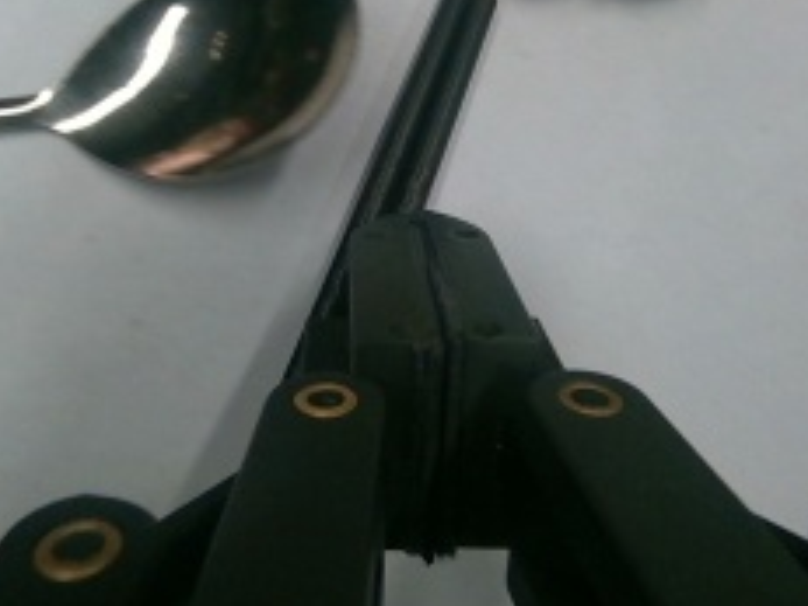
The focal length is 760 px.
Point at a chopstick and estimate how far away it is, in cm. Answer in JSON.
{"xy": [410, 145], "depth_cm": 12.2}
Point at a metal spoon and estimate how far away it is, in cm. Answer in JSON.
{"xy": [204, 78], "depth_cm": 11.6}
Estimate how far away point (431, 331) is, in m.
0.077
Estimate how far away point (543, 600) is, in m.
0.068
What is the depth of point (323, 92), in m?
0.111
